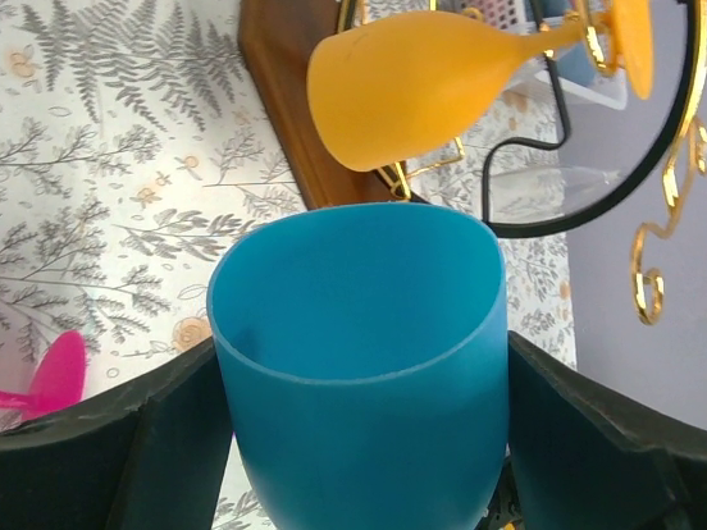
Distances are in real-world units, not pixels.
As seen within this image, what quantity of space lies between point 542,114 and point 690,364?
1.469ft

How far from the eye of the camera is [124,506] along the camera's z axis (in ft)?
0.25

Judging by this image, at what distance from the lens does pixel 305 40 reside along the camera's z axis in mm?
420

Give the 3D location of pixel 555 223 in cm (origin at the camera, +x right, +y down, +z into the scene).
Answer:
(14.9, -3.1, 36.0)

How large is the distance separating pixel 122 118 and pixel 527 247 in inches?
21.43

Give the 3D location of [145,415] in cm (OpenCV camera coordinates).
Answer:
(-3.5, 2.5, 8.4)

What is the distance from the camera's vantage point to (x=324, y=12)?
17.27 inches

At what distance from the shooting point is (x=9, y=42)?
288 millimetres

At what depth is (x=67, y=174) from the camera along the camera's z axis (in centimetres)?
30.1

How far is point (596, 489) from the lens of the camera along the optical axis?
2.96 inches

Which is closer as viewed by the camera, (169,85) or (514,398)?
(514,398)

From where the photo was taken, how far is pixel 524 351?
0.382 ft

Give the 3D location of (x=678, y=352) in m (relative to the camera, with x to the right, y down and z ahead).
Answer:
(0.501, 0.135, 0.735)

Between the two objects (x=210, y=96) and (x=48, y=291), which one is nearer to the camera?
(x=48, y=291)

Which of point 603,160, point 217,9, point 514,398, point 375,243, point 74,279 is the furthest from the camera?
point 603,160

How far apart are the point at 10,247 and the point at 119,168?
78 millimetres

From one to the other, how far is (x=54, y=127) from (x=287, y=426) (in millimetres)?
284

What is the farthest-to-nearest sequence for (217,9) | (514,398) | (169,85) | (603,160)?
(603,160) → (217,9) → (169,85) → (514,398)

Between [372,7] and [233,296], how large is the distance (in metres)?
0.47

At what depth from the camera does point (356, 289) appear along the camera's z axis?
15.6cm

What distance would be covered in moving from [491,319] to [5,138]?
296 mm

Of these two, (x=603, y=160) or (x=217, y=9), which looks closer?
(x=217, y=9)

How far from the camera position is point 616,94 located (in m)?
0.74
